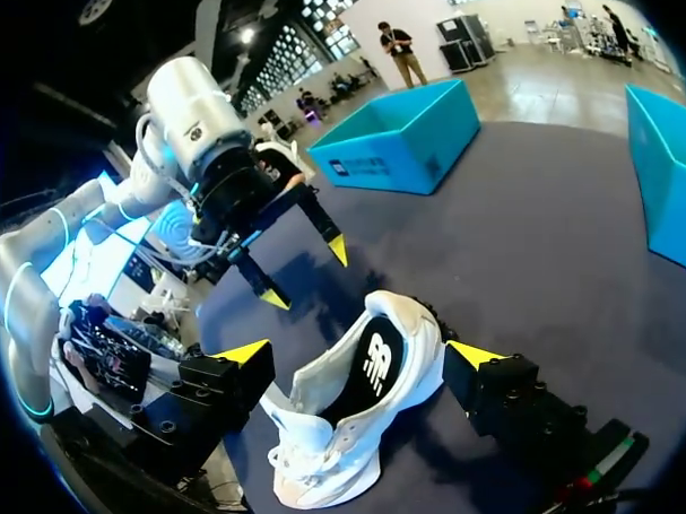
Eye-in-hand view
the spot at 527,357 vs the spot at 482,236 nearer camera: the spot at 527,357
the spot at 175,330 depth (from camera): 303.0 centimeters
the spot at 388,137 distance from lens: 36.9 centimeters
the spot at 167,226 z-depth: 236.9 centimeters
depth to the spot at 420,421: 20.2 centimeters
range to the spot at 361,437: 14.5 centimeters
